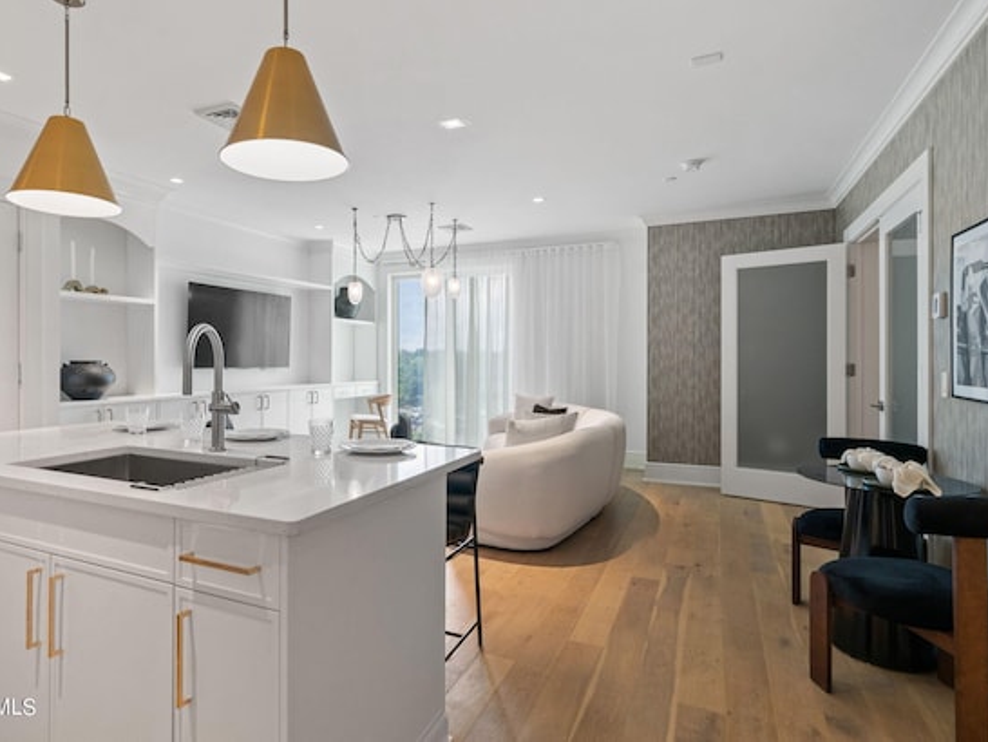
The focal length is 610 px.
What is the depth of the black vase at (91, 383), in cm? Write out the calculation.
Edge pixels: (60, 378), (116, 378)
Actual size ≈ 39.2 cm
Size in the image = 116 − 60 = 56 px
Depth = focal length × actual size / size in the image = 610 × 39.2 / 56 = 427.0 cm
